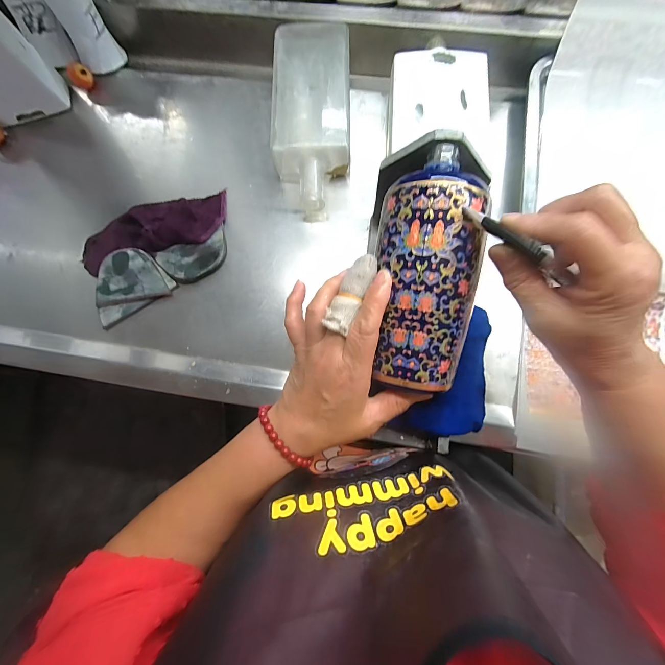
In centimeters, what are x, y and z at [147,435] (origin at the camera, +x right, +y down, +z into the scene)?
(-53.5, 30.0, 88.9)

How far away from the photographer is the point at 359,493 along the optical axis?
0.225 m

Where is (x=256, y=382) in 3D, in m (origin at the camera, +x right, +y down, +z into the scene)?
(-0.083, 0.055, 0.336)

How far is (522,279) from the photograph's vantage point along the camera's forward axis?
19.4 centimetres

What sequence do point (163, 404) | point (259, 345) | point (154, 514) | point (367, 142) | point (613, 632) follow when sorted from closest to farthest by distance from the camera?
1. point (613, 632)
2. point (154, 514)
3. point (259, 345)
4. point (367, 142)
5. point (163, 404)

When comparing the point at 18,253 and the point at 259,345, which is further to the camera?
the point at 18,253

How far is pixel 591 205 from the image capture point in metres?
0.173

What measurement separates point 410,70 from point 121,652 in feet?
1.788

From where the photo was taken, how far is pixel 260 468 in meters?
0.252

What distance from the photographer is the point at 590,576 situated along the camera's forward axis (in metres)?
0.179

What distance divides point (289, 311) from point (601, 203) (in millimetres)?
215

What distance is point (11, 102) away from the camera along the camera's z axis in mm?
402

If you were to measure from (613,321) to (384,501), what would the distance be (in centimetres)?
18.0

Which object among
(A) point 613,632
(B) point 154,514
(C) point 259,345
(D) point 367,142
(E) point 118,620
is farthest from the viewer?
(D) point 367,142

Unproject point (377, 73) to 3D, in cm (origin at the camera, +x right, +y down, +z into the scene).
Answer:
(6.0, -34.3, 40.6)

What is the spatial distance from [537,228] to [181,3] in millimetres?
526

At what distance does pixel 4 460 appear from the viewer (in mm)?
1170

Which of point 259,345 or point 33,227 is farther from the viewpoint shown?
point 33,227

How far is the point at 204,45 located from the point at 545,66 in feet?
1.457

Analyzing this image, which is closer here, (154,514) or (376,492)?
(376,492)

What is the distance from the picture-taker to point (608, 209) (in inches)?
6.65

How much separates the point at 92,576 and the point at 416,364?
0.954 ft

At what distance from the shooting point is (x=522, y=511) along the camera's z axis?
22.6cm
